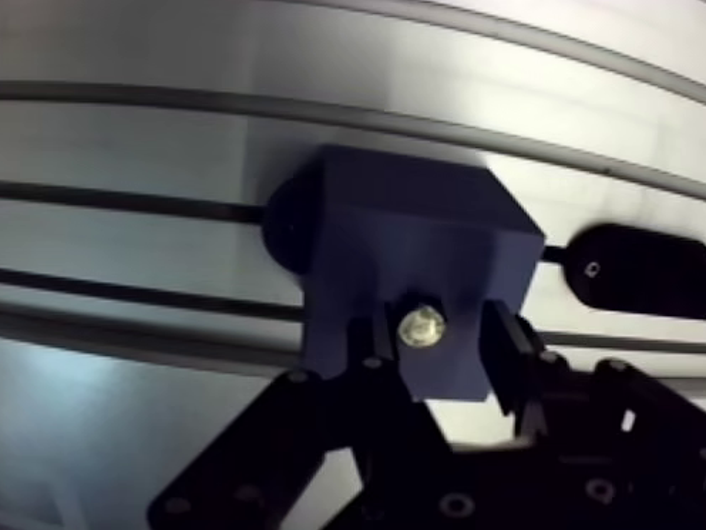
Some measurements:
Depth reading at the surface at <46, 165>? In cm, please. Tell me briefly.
22.2 cm.
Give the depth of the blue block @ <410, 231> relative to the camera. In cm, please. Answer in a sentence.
It's about 17.2 cm away.
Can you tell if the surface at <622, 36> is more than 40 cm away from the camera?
no
